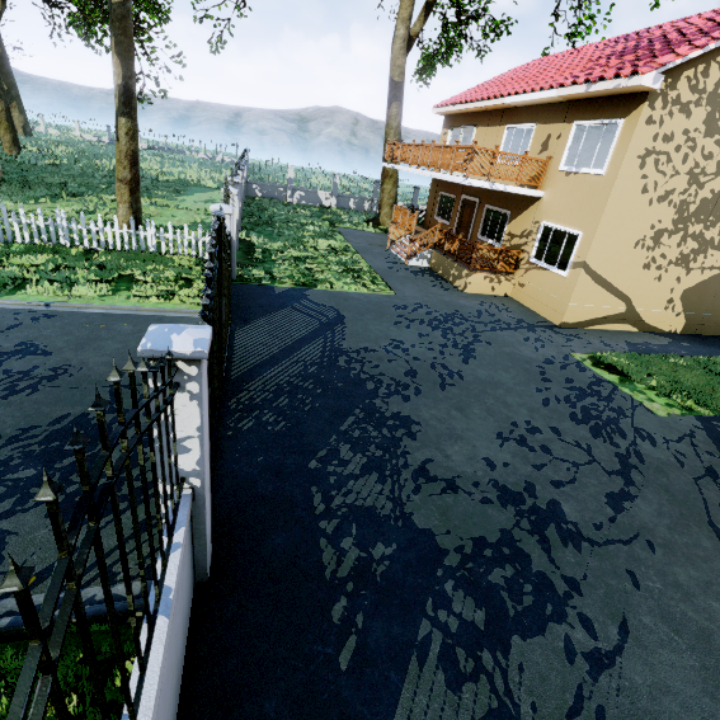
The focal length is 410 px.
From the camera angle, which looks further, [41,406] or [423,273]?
[423,273]

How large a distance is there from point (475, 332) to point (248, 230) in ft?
40.5

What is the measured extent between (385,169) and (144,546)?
24537 millimetres

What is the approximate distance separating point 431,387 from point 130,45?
1339cm

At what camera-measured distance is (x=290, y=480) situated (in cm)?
533

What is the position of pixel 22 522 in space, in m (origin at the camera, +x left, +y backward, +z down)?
(3.43, -4.29, 1.65)

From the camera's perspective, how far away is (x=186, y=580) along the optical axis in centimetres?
340

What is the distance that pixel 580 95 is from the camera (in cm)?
1172

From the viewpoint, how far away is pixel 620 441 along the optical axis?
7.25 metres

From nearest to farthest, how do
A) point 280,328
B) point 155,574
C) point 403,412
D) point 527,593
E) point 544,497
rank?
point 155,574
point 527,593
point 544,497
point 403,412
point 280,328

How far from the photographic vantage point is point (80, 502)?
4.34 feet

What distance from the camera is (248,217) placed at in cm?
2162

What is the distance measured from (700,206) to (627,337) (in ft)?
14.3

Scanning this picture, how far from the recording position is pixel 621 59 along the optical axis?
37.6 ft

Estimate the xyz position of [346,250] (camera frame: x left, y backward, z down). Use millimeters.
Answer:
(617, -18406, -4957)

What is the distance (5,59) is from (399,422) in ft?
173

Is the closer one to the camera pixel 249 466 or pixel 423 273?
pixel 249 466

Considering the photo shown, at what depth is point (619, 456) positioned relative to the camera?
682 cm

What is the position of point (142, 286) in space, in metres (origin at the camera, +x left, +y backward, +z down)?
(5.44, -10.42, -1.86)

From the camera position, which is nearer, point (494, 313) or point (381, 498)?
point (381, 498)

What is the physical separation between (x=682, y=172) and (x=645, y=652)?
1278 centimetres

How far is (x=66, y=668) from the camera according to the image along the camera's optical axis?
317 centimetres

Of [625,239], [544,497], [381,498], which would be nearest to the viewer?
[381,498]
